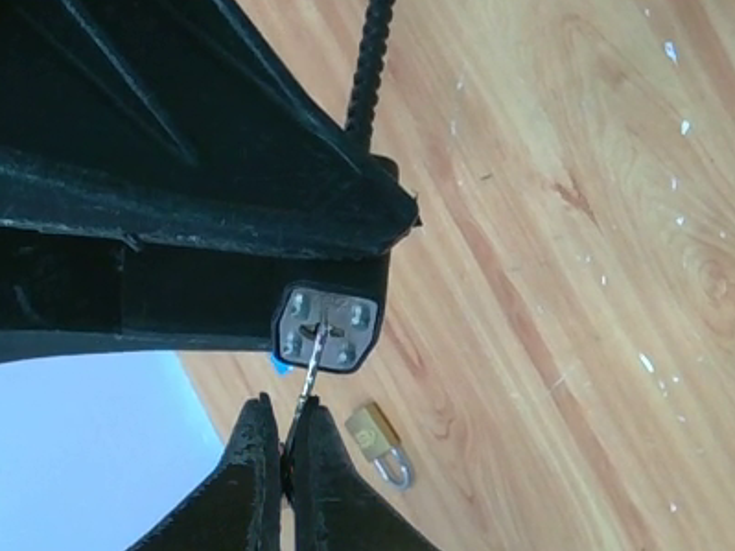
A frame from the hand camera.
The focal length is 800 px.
Depth-wise, which is further back, the spot at (131,253) or the spot at (612,435)? Reply in plain English.
From the camera's viewpoint, the farther of the spot at (131,253) and the spot at (612,435) is the spot at (612,435).
depth from camera for the thin grey key
(Unit: millimeters) Reply in plain English.
The depth of the thin grey key is 153 mm.
Is the camera more than 400 mm away from the spot at (599,72)?
No
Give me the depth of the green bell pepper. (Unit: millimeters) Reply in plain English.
I don't see a green bell pepper.
